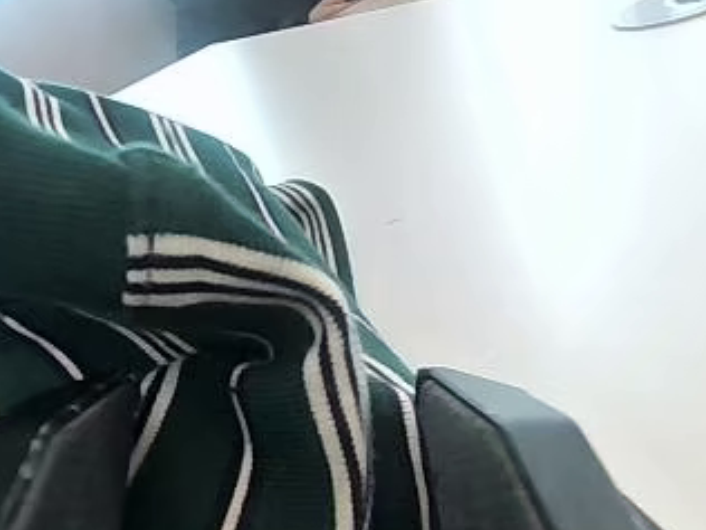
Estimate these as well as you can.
Q: Under 20 cm from the camera, the spot at 224,363?
A: yes
Q: Checking: how far is the spot at 193,519 from my camera right now in centimeters?
A: approximately 8.8 cm
Q: What distance is the spot at 329,374 from the camera at in centimeters?
A: approximately 9.3 cm
